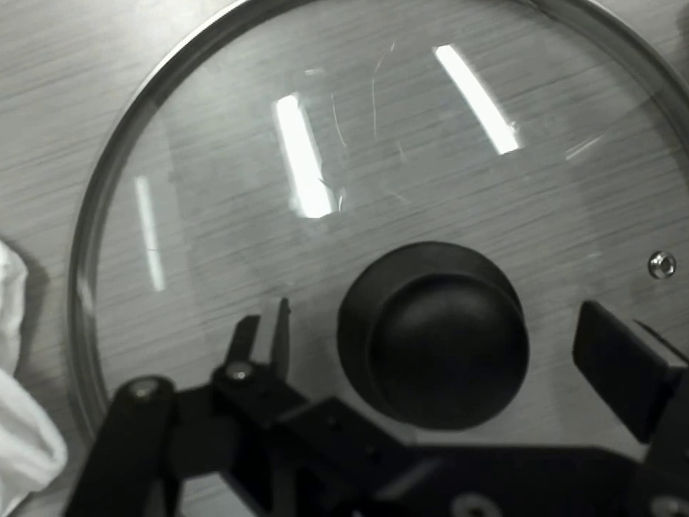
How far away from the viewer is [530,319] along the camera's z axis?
0.204 meters

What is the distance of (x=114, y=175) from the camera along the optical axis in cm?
19.0

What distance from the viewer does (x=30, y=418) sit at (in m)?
0.175

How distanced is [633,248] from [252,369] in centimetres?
15.9

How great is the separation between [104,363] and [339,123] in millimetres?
127

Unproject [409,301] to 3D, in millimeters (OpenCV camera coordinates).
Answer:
(18, 12, 147)

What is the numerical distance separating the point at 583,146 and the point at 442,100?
2.16 inches

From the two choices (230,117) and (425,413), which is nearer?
(425,413)

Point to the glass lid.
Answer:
[406, 216]

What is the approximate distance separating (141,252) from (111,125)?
1.83 inches

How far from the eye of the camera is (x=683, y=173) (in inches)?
7.83

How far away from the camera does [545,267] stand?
20.2 centimetres

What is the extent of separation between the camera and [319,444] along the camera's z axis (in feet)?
0.284

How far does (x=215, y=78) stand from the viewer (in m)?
0.187

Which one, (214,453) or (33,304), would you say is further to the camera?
(33,304)

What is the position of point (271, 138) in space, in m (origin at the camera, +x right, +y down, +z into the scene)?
(-0.027, -0.043, 0.191)

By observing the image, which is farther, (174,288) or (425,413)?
(174,288)

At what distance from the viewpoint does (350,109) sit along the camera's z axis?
191 millimetres
